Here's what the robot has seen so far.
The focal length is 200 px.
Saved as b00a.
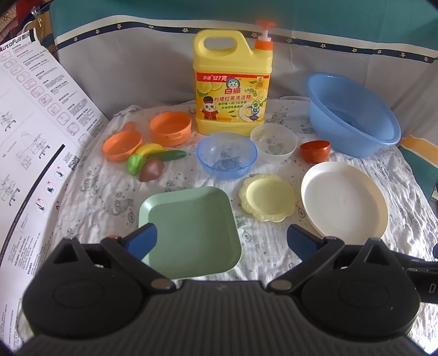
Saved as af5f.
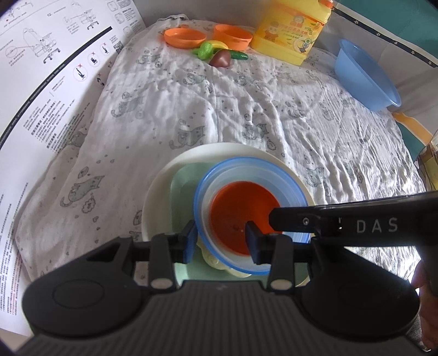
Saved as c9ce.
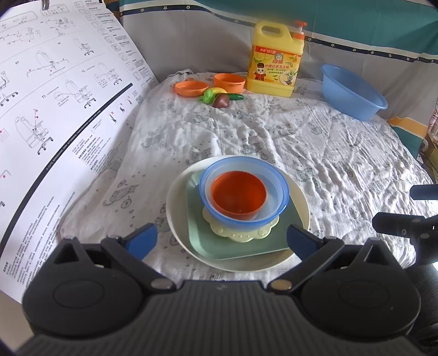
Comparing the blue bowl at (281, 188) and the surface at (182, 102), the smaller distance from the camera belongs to the blue bowl at (281, 188).
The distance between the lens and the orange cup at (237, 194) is 24.5 centimeters.
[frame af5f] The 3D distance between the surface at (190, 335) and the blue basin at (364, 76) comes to 59.2 centimeters.
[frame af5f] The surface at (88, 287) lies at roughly 4.9 centimeters from the camera.
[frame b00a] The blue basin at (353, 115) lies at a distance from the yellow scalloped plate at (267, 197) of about 42.2 centimeters.
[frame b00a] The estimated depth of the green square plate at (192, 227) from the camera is 29.4 centimeters.
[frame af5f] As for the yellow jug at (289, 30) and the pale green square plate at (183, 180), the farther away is the yellow jug.
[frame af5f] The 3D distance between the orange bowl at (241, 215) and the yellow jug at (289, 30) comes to 45.3 centimeters.
